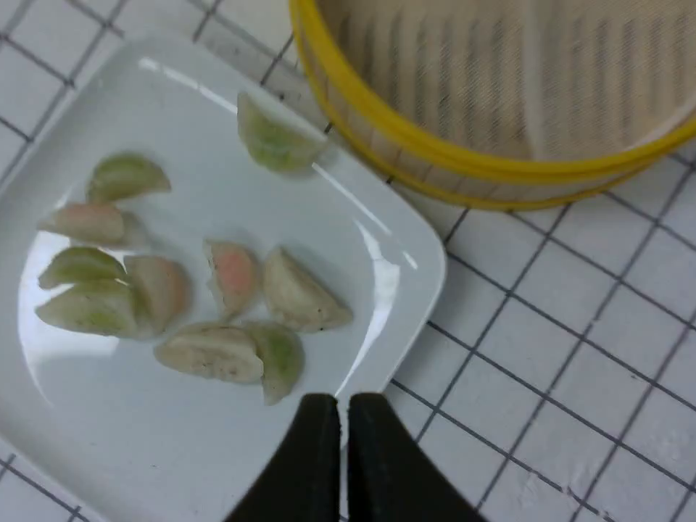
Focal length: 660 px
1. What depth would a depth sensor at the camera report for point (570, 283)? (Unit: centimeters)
About 38.5 centimeters.
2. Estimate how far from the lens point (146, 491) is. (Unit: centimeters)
Close to 36.4 centimeters.
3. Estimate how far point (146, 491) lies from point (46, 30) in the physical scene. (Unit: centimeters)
It comes to 27.9 centimeters.
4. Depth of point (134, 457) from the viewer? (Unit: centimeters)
Point (134, 457) sits about 36.7 centimeters away.
